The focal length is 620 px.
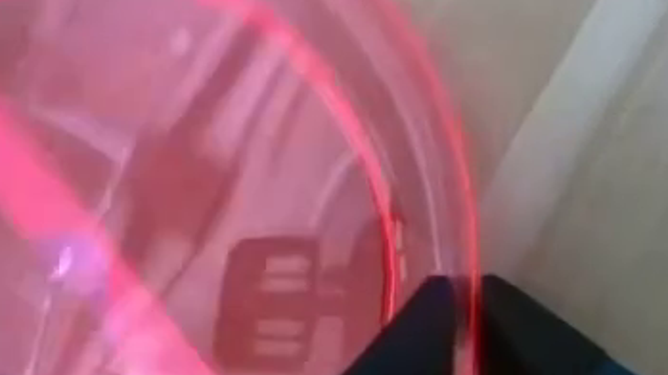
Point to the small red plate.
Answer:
(108, 224)

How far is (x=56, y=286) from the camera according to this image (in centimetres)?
15.4

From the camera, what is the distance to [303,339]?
0.422ft

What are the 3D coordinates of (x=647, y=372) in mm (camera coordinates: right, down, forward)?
(54, 32, 101)

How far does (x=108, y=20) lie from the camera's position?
150 millimetres

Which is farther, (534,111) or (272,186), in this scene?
(272,186)

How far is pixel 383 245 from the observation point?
0.398 feet

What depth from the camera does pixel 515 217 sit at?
110 mm

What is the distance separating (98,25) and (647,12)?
11.9cm

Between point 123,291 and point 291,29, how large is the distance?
7.0 centimetres

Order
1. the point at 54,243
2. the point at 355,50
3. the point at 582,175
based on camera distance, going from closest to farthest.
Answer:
the point at 582,175 → the point at 355,50 → the point at 54,243

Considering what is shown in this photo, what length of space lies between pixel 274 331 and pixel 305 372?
10mm

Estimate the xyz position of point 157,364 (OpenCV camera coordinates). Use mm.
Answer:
(-39, 40, 143)

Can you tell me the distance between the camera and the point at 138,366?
0.474 feet

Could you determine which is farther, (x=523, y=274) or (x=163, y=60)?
(x=163, y=60)

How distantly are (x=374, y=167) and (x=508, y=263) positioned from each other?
0.032m

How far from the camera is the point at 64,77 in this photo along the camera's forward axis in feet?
0.505

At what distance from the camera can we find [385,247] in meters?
0.121
